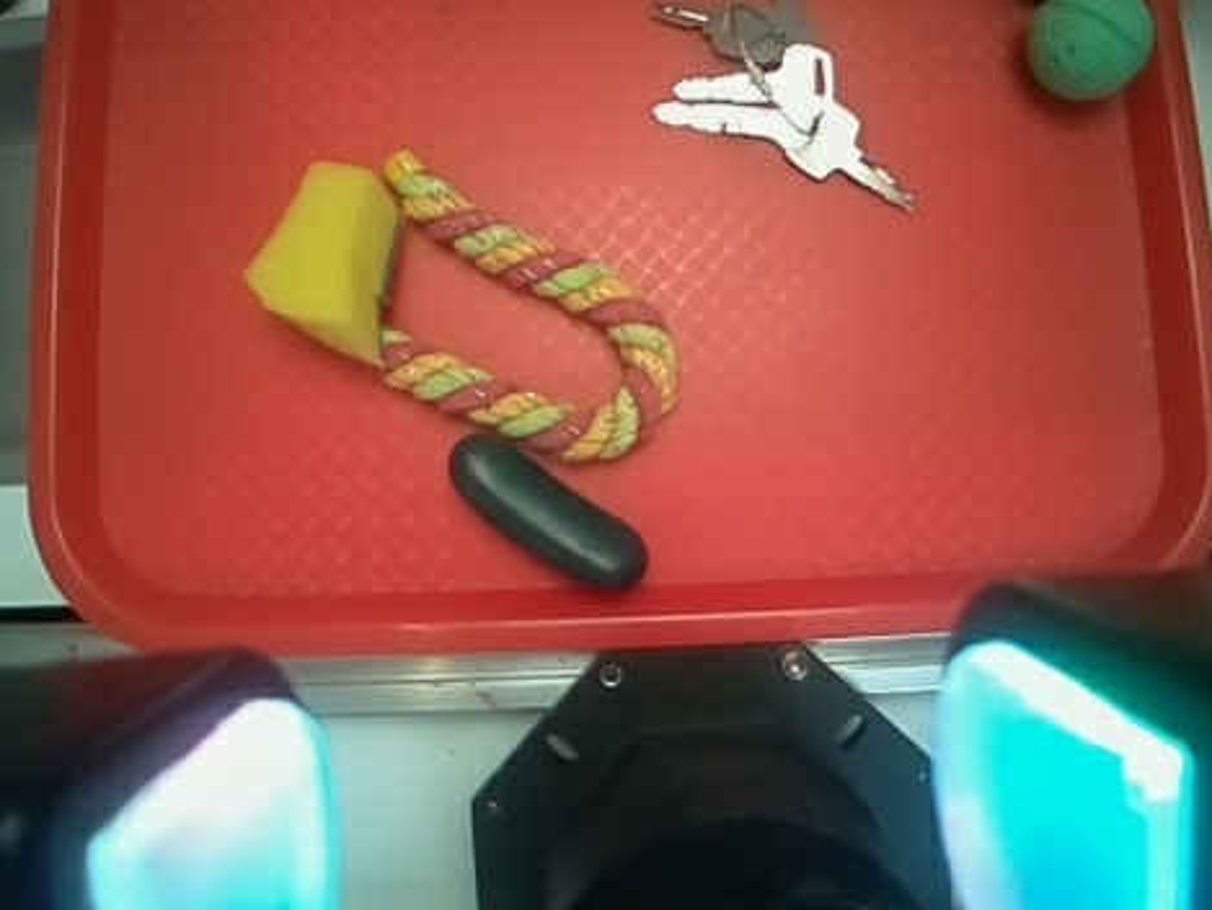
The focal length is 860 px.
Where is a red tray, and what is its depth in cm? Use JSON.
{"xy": [967, 391], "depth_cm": 29.3}
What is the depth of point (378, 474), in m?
0.29
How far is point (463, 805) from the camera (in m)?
0.28
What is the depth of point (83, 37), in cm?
29.5
